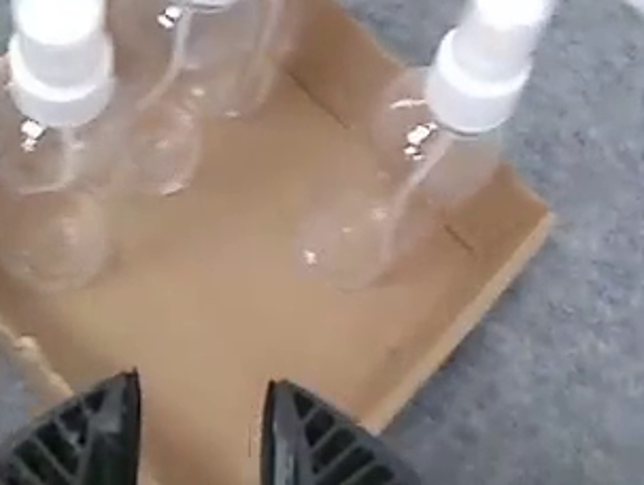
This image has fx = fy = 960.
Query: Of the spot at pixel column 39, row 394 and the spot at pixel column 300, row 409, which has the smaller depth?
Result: The spot at pixel column 300, row 409
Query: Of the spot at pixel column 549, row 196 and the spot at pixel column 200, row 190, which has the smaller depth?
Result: The spot at pixel column 200, row 190
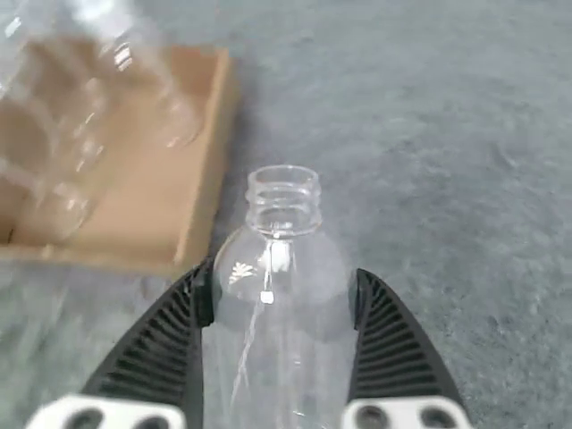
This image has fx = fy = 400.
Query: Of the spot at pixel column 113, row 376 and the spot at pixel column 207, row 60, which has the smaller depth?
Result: The spot at pixel column 113, row 376
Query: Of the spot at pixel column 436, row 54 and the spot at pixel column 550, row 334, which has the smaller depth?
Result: The spot at pixel column 550, row 334
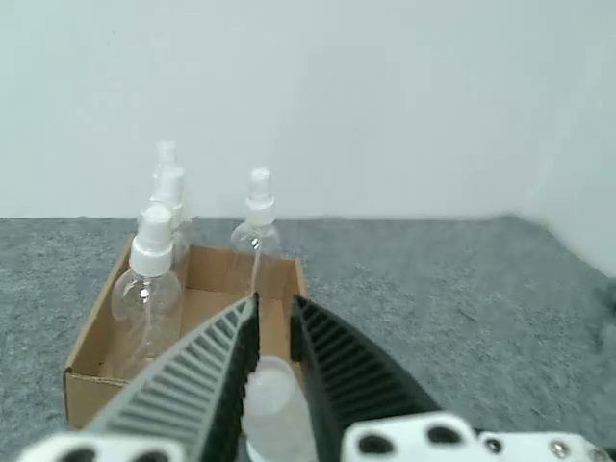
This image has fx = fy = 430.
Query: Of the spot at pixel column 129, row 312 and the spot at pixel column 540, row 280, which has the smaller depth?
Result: The spot at pixel column 129, row 312
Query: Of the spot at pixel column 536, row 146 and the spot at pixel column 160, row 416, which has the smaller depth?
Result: The spot at pixel column 160, row 416
